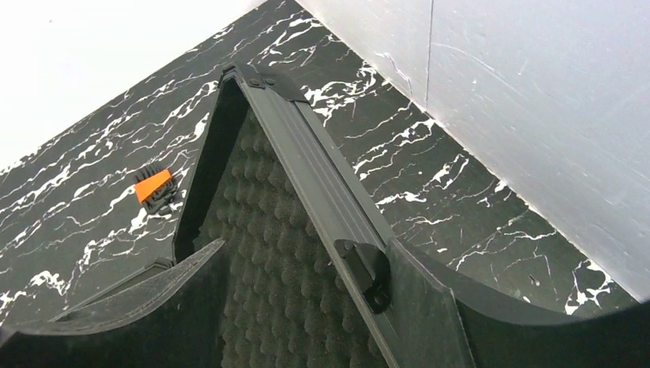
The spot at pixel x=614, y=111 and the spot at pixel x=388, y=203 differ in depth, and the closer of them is the spot at pixel x=614, y=111.
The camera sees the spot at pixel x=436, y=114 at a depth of 41.4 cm.
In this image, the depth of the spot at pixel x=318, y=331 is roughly 20.1 cm.
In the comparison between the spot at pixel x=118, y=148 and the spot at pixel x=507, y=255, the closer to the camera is the spot at pixel x=507, y=255.
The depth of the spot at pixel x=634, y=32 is 19.4 cm.
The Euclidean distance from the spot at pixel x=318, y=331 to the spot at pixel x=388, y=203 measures 20.5 cm.
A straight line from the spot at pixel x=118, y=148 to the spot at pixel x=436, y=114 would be 44.0 cm long.
